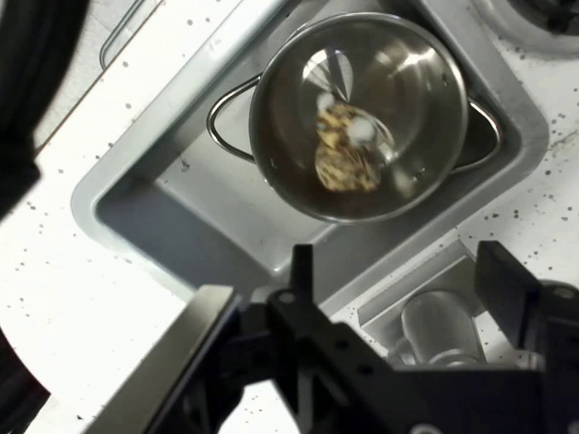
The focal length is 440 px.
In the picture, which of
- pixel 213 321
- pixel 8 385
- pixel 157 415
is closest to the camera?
pixel 157 415

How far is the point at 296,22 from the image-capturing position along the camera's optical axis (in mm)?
237

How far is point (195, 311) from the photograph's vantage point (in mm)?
110

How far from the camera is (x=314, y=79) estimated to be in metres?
0.246

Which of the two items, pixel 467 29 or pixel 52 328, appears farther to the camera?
pixel 52 328

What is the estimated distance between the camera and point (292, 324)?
4.30 inches

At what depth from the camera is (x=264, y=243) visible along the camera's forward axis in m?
0.333

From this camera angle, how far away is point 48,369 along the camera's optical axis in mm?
353

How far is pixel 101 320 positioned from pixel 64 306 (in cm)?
2.6

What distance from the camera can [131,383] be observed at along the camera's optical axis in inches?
3.43

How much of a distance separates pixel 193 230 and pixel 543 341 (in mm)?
255

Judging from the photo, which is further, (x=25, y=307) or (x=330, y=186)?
(x=25, y=307)

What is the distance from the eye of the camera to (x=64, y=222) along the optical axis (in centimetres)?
28.1

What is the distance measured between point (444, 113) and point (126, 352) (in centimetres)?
28.4

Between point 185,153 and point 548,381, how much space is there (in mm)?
250

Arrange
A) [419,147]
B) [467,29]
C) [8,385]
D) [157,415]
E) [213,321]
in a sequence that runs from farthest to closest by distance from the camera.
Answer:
[8,385] → [419,147] → [467,29] → [213,321] → [157,415]

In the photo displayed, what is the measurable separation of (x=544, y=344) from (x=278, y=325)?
0.204 feet

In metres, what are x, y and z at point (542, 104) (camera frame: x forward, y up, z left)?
(0.238, 0.063, -0.142)

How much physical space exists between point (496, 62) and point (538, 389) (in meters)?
0.188

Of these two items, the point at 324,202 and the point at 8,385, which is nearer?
the point at 324,202

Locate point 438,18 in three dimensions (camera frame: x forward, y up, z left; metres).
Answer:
(0.215, 0.099, -0.074)

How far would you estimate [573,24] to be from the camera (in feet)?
0.684

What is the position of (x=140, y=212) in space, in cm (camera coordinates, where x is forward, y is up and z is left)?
(29.5, 0.3, 9.6)
